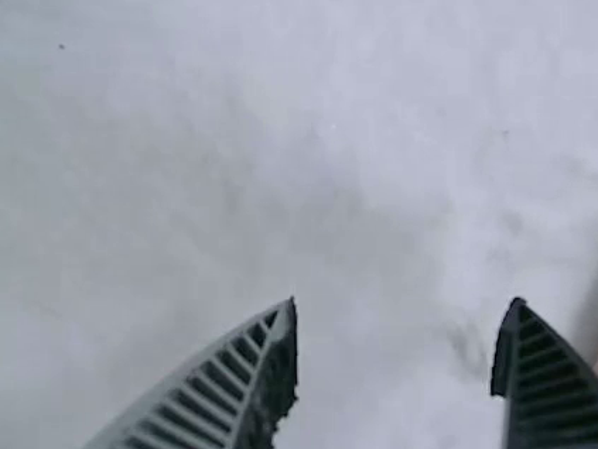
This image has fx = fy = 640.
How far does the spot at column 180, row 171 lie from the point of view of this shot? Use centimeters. I'd say 14.5 centimeters.
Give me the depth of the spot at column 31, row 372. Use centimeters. The camera is 15.1 centimeters from the spot at column 31, row 372.
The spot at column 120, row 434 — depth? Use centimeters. Its depth is about 9.7 centimeters.
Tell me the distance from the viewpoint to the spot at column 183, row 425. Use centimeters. I'd estimate 10.0 centimeters.
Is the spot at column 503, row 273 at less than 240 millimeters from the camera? yes
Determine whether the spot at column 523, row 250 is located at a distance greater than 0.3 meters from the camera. no
